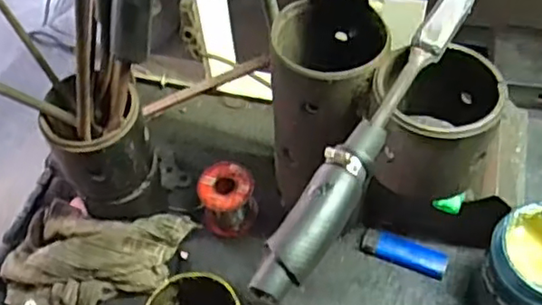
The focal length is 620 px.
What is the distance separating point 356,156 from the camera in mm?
374

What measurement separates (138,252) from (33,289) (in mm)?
108

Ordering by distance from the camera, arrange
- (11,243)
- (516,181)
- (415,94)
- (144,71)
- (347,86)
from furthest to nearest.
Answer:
(144,71)
(11,243)
(516,181)
(415,94)
(347,86)

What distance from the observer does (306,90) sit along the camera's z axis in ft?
1.489

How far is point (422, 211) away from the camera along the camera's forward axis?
61.3 cm

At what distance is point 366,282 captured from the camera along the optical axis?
1.930ft

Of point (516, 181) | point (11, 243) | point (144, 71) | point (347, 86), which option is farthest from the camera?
point (144, 71)

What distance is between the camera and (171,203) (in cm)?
65.9

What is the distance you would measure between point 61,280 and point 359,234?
0.933 ft

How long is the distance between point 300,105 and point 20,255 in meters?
0.324

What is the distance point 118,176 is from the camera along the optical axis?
523mm

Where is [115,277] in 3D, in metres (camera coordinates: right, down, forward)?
(-0.143, 0.114, 0.571)

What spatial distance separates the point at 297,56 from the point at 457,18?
13.8 cm

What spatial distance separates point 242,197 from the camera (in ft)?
1.945

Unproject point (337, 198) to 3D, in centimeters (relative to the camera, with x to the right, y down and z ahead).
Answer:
(3.9, 2.7, 36.2)

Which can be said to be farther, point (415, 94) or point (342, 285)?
point (342, 285)

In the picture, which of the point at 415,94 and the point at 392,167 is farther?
the point at 415,94

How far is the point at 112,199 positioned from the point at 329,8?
0.250 metres

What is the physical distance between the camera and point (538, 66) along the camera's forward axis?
3.096ft

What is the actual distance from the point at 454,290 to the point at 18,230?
430 mm

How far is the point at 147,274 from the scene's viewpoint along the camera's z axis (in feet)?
1.910

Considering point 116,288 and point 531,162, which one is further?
point 531,162

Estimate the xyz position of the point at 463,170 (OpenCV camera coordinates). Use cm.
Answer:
(13.4, 1.2, 43.4)
